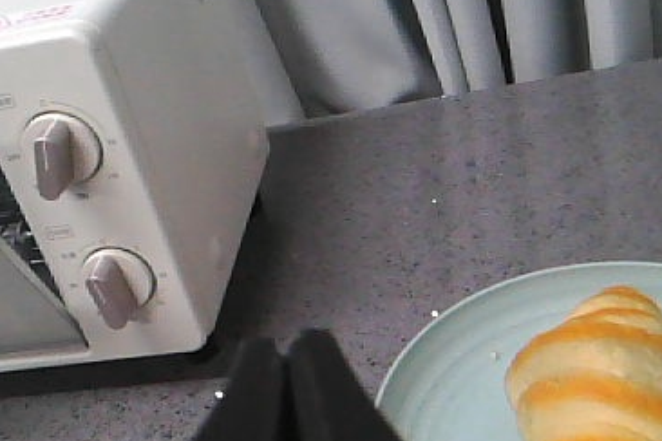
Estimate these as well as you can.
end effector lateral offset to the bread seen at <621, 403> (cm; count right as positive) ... 12.4
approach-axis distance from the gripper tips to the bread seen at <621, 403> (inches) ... 7.0
